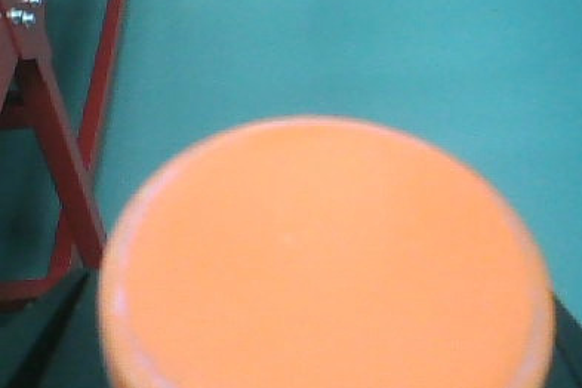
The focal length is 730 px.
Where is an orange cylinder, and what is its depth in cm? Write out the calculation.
Pixel: (322, 285)
Edges: (98, 305), (553, 305)
Size in pixels = 553 - 98 = 455 px
Real size ≈ 4.8 cm
Distance = focal length · real size / size in pixels = 730 · 4.8 / 455 = 7.7 cm
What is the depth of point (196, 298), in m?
0.075
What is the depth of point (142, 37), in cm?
202.9
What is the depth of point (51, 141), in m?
0.980
